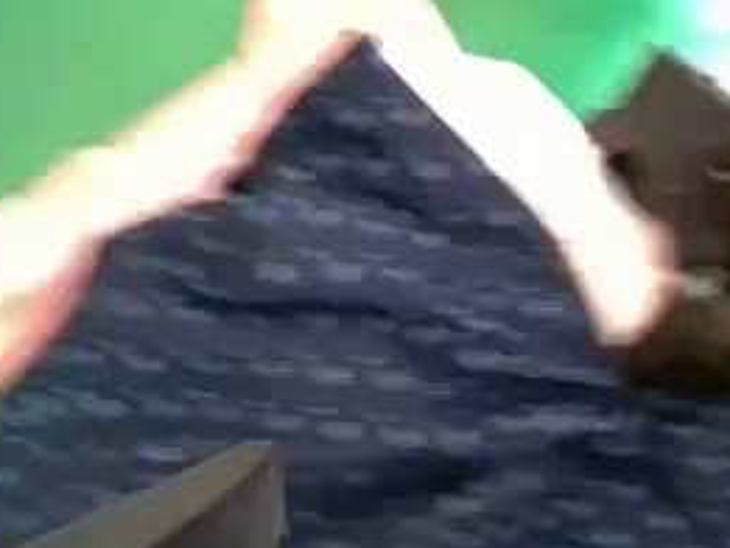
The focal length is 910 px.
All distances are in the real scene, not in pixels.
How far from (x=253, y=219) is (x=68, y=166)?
0.086 meters

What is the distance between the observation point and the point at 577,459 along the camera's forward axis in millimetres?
301

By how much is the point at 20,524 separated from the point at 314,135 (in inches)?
5.93

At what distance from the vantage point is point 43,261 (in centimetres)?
30.0

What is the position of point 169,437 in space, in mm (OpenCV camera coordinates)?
(-58, 50, 284)

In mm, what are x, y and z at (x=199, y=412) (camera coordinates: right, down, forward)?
(-49, 43, 286)

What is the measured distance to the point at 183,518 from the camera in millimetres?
86

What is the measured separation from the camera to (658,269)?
287mm

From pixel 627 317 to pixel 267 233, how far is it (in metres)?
0.119

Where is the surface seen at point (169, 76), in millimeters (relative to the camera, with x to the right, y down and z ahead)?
(-72, -74, 363)

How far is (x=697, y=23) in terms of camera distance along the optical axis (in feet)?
1.463

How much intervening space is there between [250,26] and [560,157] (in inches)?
5.80

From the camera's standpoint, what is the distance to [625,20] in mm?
433

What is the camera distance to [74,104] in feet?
1.151

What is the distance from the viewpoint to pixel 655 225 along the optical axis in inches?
11.31

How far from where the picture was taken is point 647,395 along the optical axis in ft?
1.002

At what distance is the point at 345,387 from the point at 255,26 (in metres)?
0.165

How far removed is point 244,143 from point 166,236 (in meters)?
0.040
